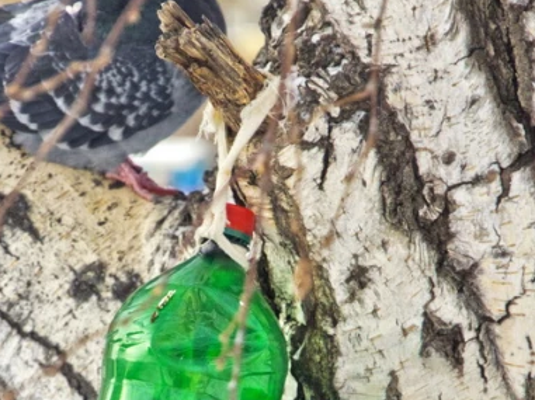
Query: Does the wooden stick at (208,62) stretch wider than 2 centimeters?
[1] No
[2] Yes
Result: 2
Query: What gripper opening do I need for the white string at (229,162)?
Result: 1.1 centimeters.
Query: What's the range from the camera to the wooden stick at (208,62)?
[1] 159.8 centimeters
[2] 103.0 centimeters
Result: 2
Query: What's the camera depth reading for the white string at (229,162)?
[1] 56.2 centimeters
[2] 30.8 centimeters
[3] 102.6 centimeters
Result: 3
